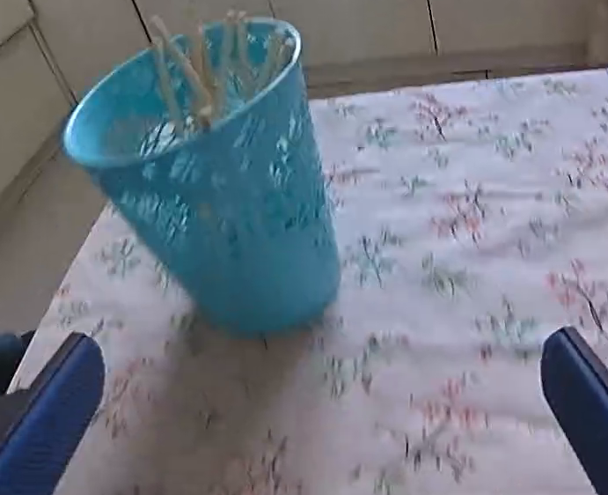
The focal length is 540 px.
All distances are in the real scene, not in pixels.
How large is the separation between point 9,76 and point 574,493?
5.110 feet

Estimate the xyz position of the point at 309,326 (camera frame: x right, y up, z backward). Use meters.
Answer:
(0.003, -0.049, -0.332)

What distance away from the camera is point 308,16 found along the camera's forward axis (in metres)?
1.190

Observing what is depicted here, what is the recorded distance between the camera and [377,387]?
28.9 centimetres

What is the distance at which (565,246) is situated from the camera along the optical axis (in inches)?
12.26

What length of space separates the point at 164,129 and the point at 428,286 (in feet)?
0.620

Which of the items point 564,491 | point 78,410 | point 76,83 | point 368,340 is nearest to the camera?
point 78,410

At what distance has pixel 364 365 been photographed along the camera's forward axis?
30.1cm

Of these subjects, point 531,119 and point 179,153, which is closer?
point 179,153

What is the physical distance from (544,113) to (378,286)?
0.684 ft

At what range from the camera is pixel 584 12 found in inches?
39.17

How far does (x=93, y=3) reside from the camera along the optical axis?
126.9 cm

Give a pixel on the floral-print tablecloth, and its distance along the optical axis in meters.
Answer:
[501,303], 0.301 meters

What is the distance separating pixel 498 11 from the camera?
3.462ft

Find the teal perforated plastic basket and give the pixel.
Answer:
[210,171]

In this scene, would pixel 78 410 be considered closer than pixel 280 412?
Yes

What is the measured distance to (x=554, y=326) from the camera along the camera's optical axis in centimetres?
27.8

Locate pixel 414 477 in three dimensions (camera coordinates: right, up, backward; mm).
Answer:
(53, -114, -246)

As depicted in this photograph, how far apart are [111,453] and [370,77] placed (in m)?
1.153
